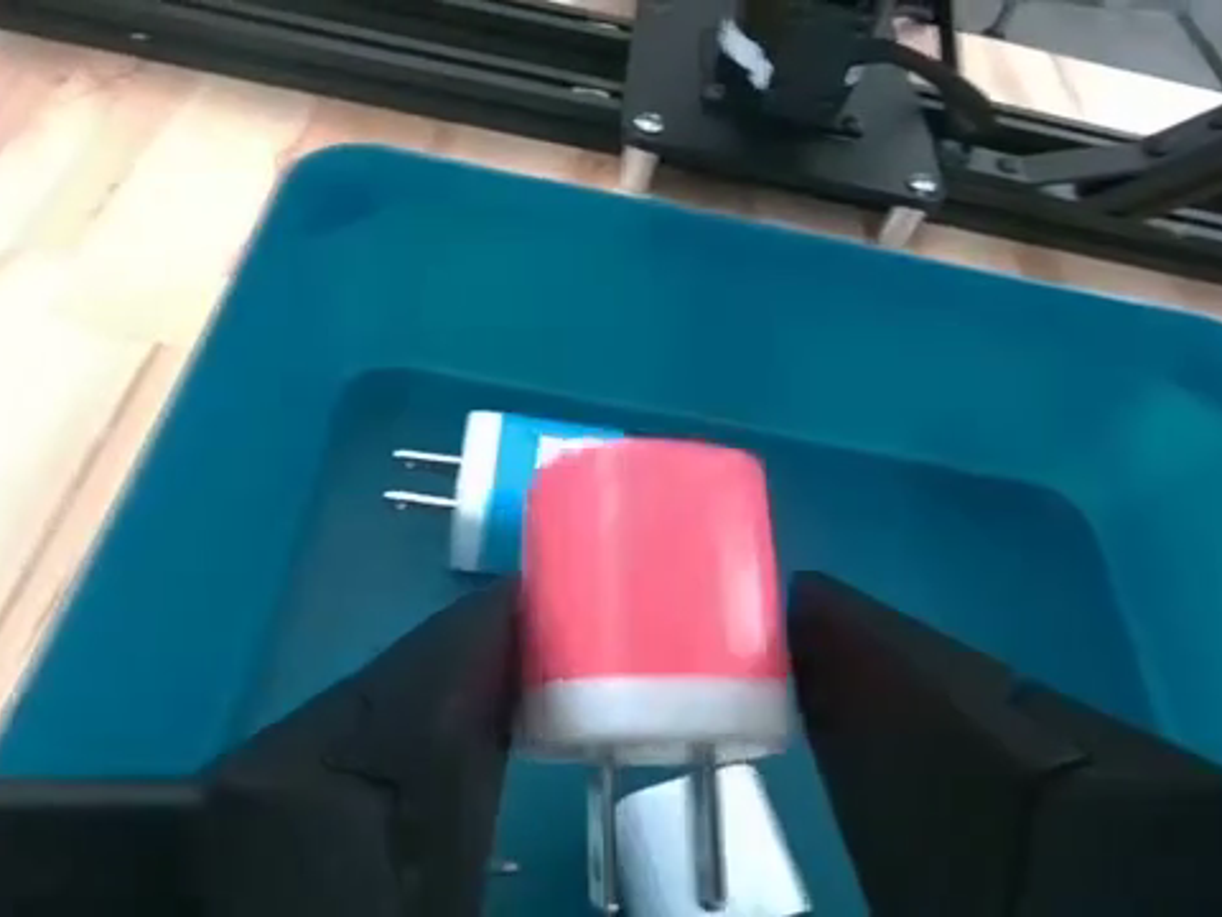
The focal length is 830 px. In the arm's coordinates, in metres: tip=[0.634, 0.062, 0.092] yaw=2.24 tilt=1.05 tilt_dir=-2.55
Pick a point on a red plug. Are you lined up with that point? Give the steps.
Red plug: at (645, 599)
Spot straight below the gripper: (665, 609)
Gap right in the picture ≈ -0.007 m
Gap up in the picture ≈ -0.009 m
Picture right, in the arm's axes = (cos(yaw), sin(yaw)) = (cos(2.24), sin(2.24)) = (-0.620, 0.784)
Picture up, in the arm's axes = (-sin(yaw), cos(yaw)) = (-0.784, -0.620)
Move = gap right · picture right + gap up · picture up = -0.007 · (-0.620, 0.784) + (-0.009) · (-0.784, -0.620) = (0.011, 0.000) m
New position = tip + move = (0.634, 0.062) + (0.011, 0.000) = (0.645, 0.062) m
Length of the move = √(0.011² + 0.000²) = 0.011 m
Lined up (within 0.02 m)? 0.011 < 0.02, so yes
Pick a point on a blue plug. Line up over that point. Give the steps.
Blue plug: at (495, 485)
Spot straight below the gripper: (665, 609)
Gap right in the picture ≈ -0.025 m
Gap up in the picture ≈ 0.065 m
Picture right, in the arm's axes = (cos(yaw), sin(yaw)) = (cos(2.24), sin(2.24)) = (-0.620, 0.784)
Picture up, in the arm's axes = (-sin(yaw), cos(yaw)) = (-0.784, -0.620)
Move = gap right · picture right + gap up · picture up = -0.025 · (-0.620, 0.784) + 0.065 · (-0.784, -0.620) = (-0.035, -0.060) m
New position = tip + move = (0.634, 0.062) + (-0.035, -0.060) = (0.599, 0.002) m
Length of the move = √((-0.035)² + (-0.060)²) = 0.069 m
Lined up before the move (within 0.02 m)? 0.069 ≥ 0.02, so no
